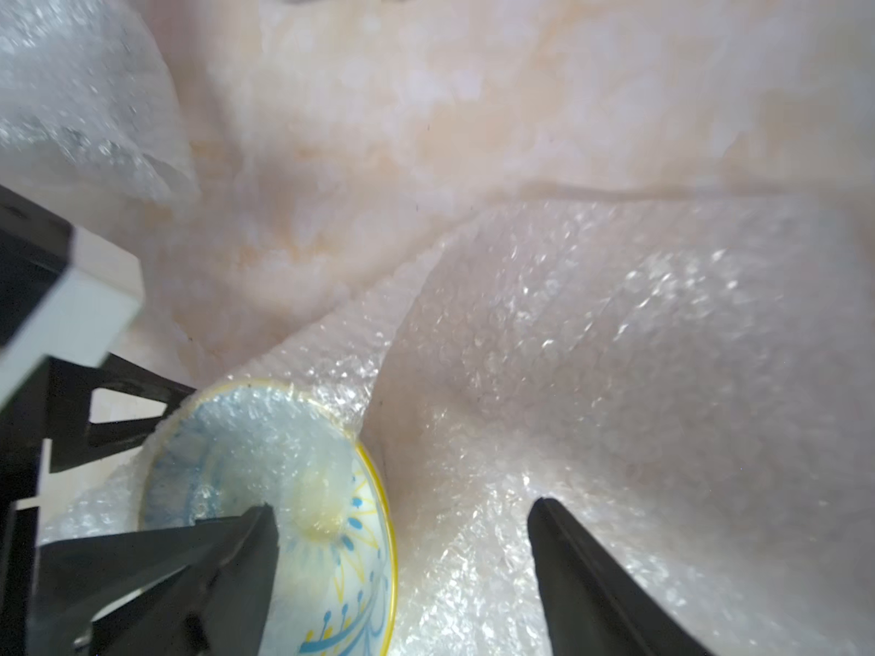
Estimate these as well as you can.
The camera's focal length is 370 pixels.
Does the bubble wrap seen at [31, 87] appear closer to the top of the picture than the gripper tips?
Yes.
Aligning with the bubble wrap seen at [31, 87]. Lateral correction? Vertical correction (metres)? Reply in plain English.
To point right at the bubble wrap seen at [31, 87], I need to shift 0.221 metres to the left and 0.104 metres up.
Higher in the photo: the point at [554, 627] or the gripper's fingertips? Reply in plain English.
In the photo, the gripper's fingertips appear higher than the point at [554, 627].
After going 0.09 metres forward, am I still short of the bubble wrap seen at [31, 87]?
Yes
